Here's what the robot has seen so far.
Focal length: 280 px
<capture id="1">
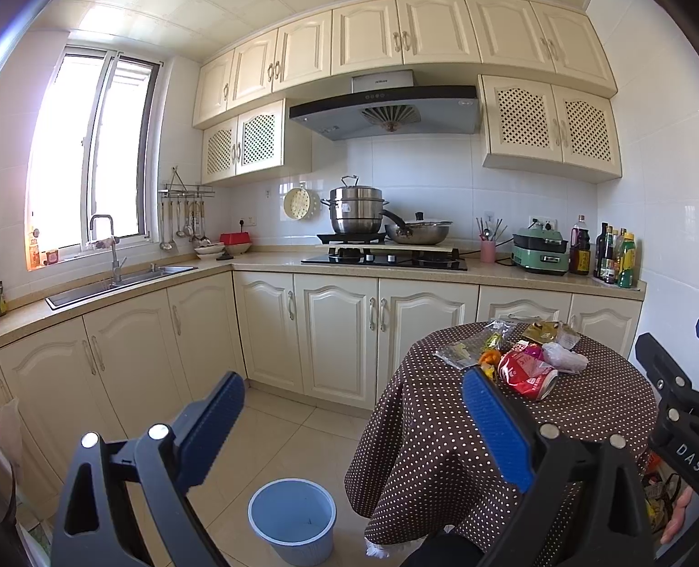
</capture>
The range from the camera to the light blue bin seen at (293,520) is 0.66 meters.
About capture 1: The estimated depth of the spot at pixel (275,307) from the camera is 1.35 meters.
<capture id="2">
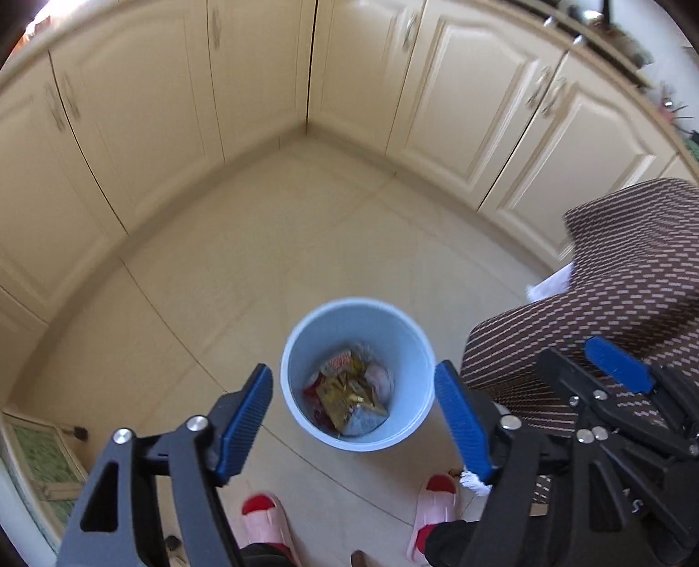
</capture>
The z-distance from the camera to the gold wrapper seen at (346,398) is 0.51 meters.
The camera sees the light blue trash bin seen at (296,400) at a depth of 0.39 meters.
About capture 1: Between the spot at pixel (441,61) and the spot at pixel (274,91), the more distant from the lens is the spot at pixel (274,91).
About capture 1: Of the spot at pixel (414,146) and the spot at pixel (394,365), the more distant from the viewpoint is the spot at pixel (414,146).
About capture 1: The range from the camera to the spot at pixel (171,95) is 1.31 meters.
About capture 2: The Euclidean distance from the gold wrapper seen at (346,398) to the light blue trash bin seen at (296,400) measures 0.15 meters.
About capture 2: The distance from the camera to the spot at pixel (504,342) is 0.33 meters.
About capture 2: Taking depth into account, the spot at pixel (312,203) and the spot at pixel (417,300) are 0.47 meters apart.
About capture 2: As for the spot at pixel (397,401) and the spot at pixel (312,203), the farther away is the spot at pixel (312,203).
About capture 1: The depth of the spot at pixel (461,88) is 0.87 meters.
